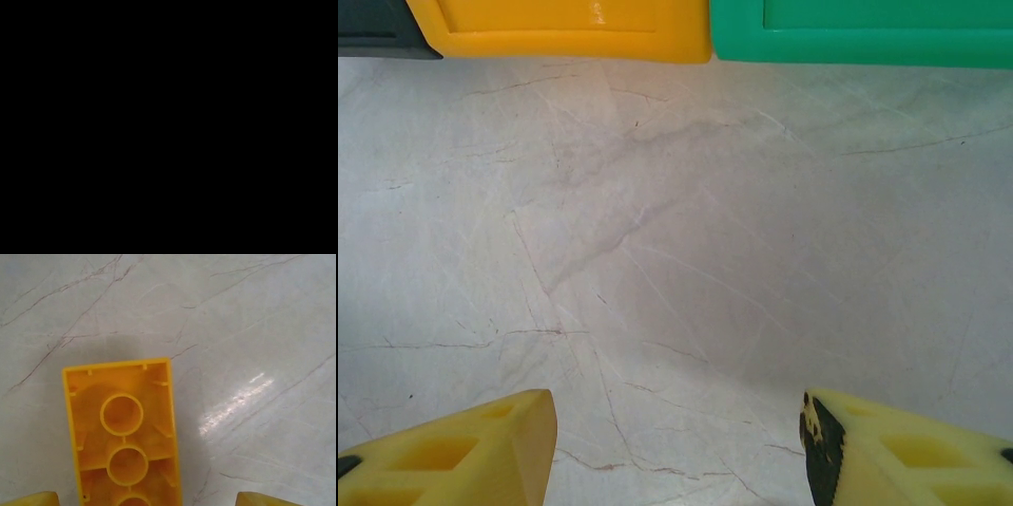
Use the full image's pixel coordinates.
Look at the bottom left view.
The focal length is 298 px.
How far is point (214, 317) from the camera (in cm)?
11.3
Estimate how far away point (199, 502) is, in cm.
12.1
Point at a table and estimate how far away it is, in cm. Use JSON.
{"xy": [270, 328], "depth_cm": 11.8}
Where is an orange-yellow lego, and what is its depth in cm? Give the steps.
Location: (124, 464)
Opposite edges: (75, 470), (177, 457)
Size in pixels = sqrt((177 - 75)^2 + (470 - 457)^2) = 103 px
Real size ≈ 3.2 cm
Depth = focal length * real size / size in pixels = 298 * 3.2 / 103 = 9.3 cm
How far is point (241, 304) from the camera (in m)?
0.114
